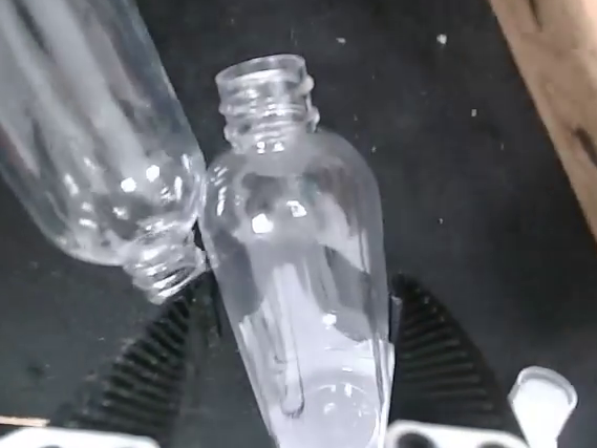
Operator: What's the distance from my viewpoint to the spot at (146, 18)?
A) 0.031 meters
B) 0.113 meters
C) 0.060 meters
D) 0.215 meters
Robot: B
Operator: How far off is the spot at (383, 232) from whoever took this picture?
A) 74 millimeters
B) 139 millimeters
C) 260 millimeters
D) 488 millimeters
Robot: B
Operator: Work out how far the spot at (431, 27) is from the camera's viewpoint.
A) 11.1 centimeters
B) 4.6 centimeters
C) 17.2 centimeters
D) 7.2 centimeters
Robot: A
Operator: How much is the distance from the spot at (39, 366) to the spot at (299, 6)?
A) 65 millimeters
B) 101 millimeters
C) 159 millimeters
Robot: C
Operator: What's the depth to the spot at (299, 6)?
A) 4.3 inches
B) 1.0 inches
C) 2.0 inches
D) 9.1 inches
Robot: A
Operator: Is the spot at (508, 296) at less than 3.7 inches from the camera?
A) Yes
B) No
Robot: B
